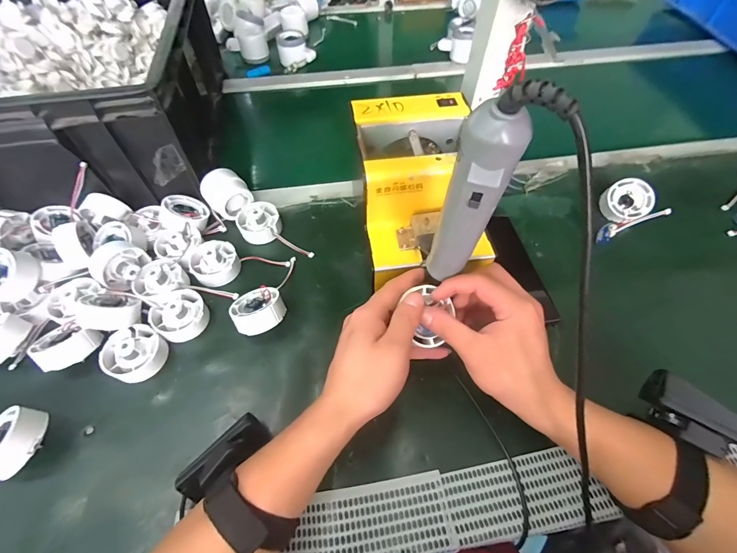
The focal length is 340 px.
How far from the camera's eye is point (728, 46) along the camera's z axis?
76.0 cm

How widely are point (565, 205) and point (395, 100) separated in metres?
0.291

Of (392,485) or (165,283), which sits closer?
(392,485)

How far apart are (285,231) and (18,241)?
31.4cm

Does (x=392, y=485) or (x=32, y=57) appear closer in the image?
(x=392, y=485)

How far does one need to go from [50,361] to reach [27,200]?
10.01 inches

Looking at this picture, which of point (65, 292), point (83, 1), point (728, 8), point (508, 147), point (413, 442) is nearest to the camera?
point (508, 147)

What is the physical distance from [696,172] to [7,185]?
37.81 inches

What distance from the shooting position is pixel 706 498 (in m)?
0.240

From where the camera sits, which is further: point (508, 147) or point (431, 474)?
point (431, 474)

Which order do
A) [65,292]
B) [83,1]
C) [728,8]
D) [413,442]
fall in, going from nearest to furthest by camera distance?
[413,442], [65,292], [83,1], [728,8]

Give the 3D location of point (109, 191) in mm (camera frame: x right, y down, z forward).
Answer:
(-319, -105, 425)

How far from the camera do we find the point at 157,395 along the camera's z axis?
34.8 centimetres

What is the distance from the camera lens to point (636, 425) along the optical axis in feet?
0.891

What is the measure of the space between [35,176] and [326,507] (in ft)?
1.827

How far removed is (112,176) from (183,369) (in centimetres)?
27.2

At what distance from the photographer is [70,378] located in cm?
36.4

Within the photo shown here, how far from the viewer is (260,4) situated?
807 millimetres

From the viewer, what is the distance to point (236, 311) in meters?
0.364

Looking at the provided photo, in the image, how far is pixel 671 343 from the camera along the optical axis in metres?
0.397

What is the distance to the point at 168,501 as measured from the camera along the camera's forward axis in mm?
291

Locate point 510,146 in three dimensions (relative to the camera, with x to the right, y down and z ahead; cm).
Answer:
(7.0, -6.4, 16.9)

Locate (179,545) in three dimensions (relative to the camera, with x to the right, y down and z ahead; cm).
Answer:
(-12.6, 17.9, 22.9)
